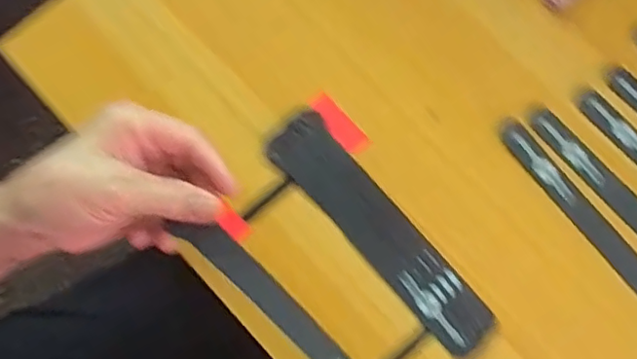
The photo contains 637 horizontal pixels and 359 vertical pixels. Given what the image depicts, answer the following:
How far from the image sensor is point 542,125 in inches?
16.02

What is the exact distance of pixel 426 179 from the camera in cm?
42.1

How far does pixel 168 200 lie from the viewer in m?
0.332

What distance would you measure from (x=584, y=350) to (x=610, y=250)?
0.231ft

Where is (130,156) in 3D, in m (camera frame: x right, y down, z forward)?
(-0.108, -0.014, 0.344)

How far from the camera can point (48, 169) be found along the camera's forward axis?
0.325 metres

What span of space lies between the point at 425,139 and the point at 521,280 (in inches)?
4.77

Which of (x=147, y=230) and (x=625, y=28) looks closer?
(x=147, y=230)

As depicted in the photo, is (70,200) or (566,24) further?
(566,24)

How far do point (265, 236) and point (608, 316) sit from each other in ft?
0.793

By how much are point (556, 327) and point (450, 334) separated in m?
0.076

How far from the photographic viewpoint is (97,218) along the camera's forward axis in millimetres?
326

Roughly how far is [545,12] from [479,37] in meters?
0.054

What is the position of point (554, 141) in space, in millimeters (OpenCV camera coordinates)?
(169, -27, 405)

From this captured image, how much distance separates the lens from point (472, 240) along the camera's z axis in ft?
1.351

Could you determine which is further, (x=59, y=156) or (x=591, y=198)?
(x=591, y=198)

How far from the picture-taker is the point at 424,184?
420 millimetres

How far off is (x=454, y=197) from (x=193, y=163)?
0.605ft

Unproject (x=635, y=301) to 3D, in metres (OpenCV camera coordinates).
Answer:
(0.217, 0.083, 0.390)

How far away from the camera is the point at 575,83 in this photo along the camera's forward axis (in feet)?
1.360

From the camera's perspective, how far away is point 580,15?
426mm
